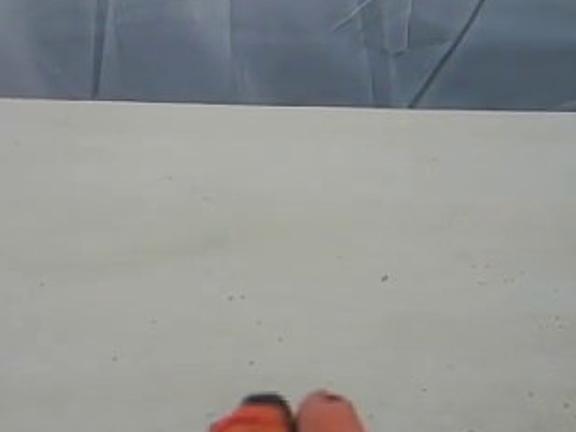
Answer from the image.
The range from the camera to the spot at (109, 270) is 49.3 centimeters.
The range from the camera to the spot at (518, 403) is 40.9 centimeters.
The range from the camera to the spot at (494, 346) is 44.3 centimeters.
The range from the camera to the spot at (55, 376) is 41.8 centimeters.
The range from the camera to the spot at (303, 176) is 59.1 centimeters.
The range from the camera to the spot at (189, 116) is 67.0 centimeters.
